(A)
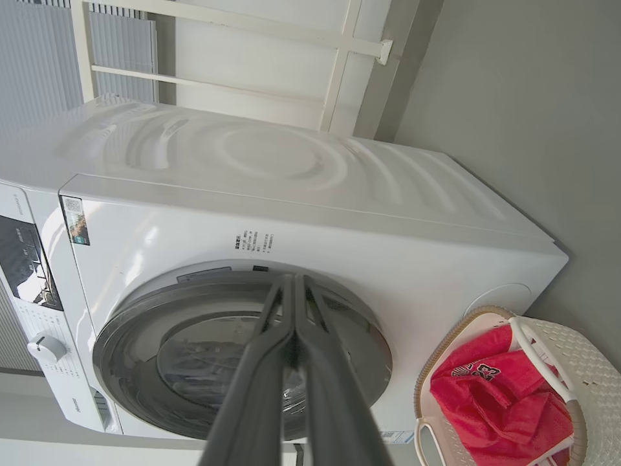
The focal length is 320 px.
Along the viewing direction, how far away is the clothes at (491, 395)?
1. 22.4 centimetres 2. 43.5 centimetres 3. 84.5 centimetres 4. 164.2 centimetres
2
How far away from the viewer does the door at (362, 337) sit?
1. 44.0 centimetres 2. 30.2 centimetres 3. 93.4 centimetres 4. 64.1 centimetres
1
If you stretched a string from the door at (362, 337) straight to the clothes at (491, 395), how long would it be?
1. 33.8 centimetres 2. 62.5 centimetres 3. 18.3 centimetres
3
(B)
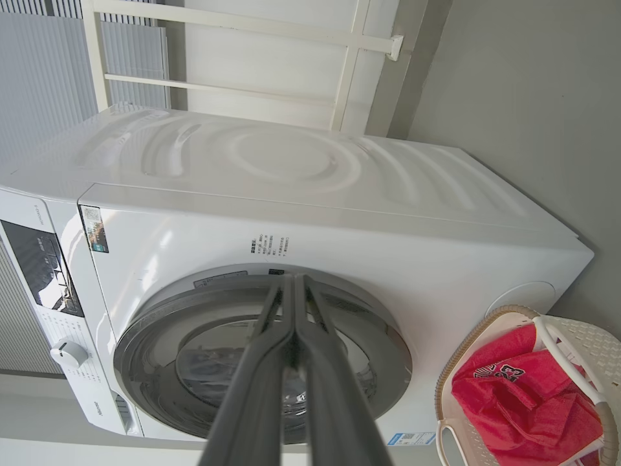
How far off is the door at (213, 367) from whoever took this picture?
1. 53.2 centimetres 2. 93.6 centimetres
1
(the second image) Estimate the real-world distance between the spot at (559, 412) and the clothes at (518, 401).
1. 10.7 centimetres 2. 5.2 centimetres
2
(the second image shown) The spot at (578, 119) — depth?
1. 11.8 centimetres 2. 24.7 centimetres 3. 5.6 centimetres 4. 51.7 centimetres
4
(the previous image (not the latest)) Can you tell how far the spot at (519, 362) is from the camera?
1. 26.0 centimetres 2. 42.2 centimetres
2
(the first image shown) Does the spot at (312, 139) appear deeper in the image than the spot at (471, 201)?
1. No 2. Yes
2
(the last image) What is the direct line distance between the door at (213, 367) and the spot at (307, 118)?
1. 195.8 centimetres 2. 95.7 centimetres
2
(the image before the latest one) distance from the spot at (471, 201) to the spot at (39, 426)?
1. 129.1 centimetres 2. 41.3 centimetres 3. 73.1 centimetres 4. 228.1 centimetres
4
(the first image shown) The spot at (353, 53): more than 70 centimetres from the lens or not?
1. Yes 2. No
1
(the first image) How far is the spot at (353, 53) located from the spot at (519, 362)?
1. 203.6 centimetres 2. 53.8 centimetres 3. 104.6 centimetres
3
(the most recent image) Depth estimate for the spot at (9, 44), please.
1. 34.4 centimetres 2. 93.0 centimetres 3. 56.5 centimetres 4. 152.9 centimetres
2
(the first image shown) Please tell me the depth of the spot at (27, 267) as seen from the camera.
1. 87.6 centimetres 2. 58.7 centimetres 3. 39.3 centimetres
3
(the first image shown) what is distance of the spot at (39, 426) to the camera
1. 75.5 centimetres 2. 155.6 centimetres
2
